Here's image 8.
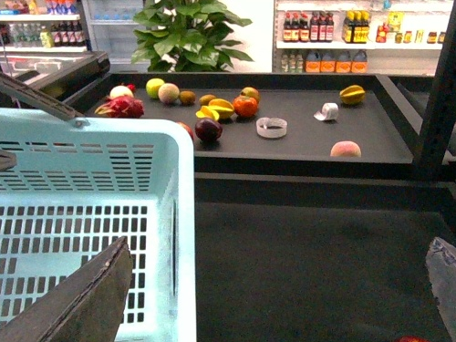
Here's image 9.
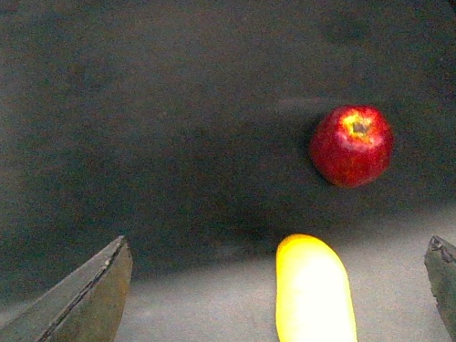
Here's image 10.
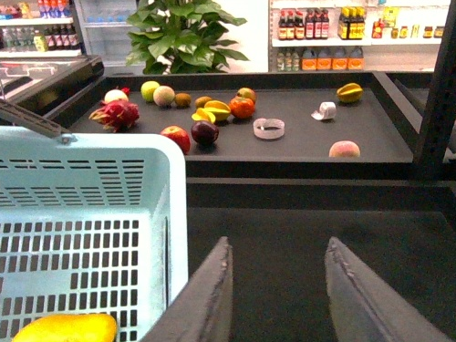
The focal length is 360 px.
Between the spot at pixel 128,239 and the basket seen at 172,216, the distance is 0.187 meters.
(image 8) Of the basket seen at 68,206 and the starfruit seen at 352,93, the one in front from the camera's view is the basket.
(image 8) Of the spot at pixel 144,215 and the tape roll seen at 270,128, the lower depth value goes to the spot at pixel 144,215.
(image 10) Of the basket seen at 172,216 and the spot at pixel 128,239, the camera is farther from the spot at pixel 128,239.
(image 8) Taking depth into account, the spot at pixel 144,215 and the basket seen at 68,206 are 0.111 meters apart.
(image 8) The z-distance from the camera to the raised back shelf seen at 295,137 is 1.106 meters.
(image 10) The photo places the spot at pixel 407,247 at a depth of 0.683 meters.
